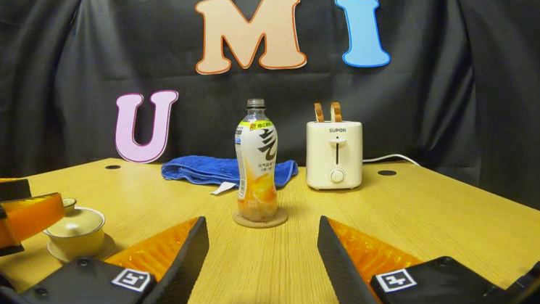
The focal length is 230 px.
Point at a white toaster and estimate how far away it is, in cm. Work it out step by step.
Pixel: (335, 153)
Opposite edges: (306, 154), (362, 154)
Apparent span = 362 - 306 = 56 px
True span ≈ 12.4 cm
Depth = focal length * true span / apparent span = 230 * 12.4 / 56 = 50.9 cm
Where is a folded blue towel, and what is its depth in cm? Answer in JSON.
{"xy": [208, 169], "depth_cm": 60.2}
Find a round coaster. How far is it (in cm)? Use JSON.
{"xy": [260, 220], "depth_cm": 35.9}
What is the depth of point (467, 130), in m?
0.61
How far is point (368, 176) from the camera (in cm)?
58.6
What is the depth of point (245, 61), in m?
0.76
